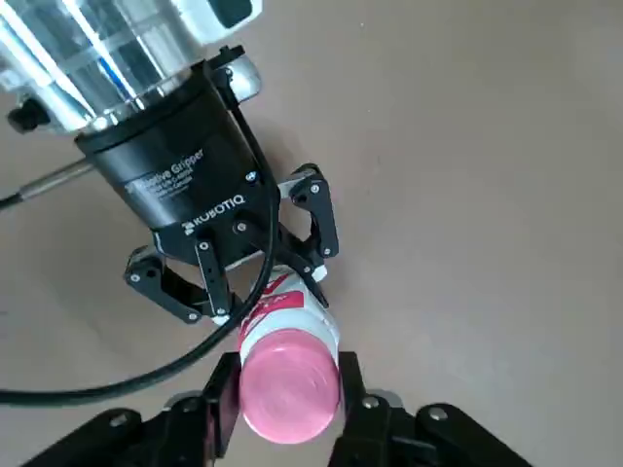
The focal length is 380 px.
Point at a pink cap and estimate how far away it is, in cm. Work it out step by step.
Pixel: (286, 384)
Edge pixels: (289, 329), (289, 443)
Size in the image = 443 - 329 = 114 px
Physical size: about 4.0 cm
Distance from the camera = focal length * physical size / size in the image = 380 * 4.0 / 114 = 13.3 cm
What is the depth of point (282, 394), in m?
0.132
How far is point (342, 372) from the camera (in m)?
0.129
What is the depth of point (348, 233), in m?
0.341
